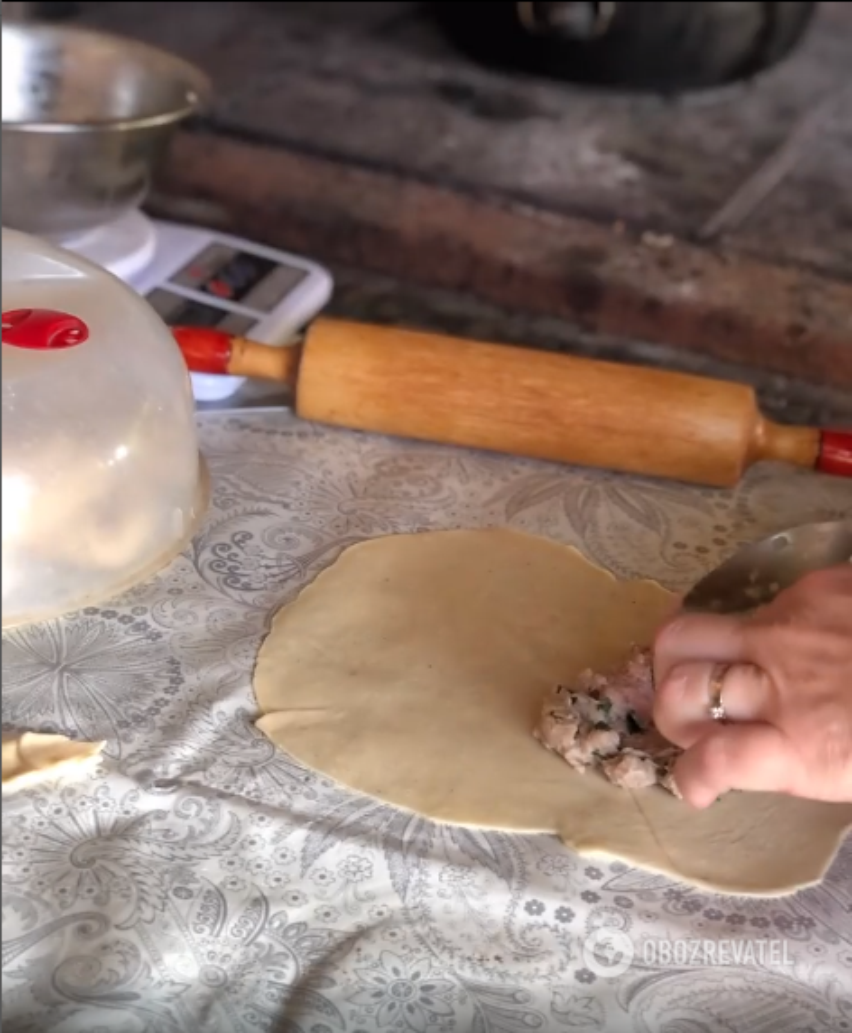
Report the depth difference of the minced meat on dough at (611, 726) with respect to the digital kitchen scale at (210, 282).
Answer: -0.270 meters
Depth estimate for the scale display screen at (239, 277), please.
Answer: 1.091 meters
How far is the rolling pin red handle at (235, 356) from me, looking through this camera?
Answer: 0.977 meters
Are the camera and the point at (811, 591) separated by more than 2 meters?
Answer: no
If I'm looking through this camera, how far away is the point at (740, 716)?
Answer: 0.763 meters
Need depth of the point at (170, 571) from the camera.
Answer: 0.878 meters
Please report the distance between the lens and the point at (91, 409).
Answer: 0.828 meters
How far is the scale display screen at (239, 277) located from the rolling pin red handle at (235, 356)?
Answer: 0.127 meters
